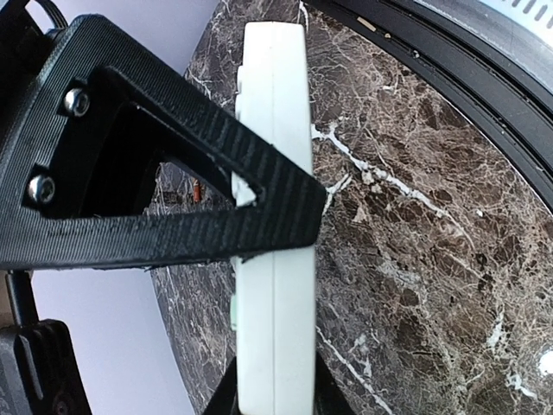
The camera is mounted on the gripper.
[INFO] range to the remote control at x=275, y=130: 7.4 centimetres
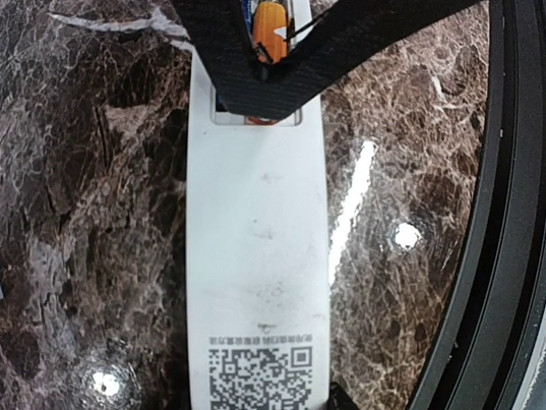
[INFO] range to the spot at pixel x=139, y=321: 9.4 centimetres
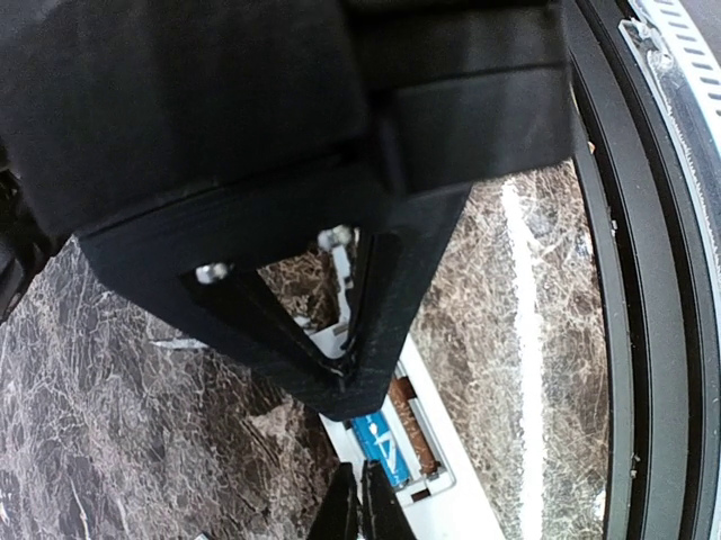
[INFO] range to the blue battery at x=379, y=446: 10.7 centimetres
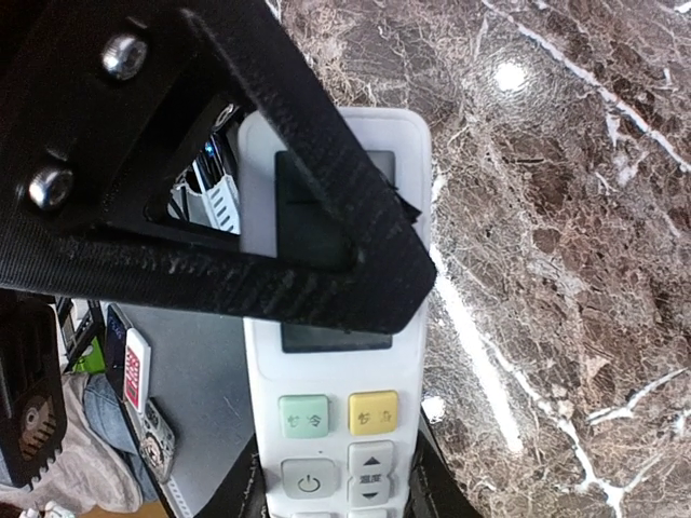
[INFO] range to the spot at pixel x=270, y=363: 6.7 centimetres
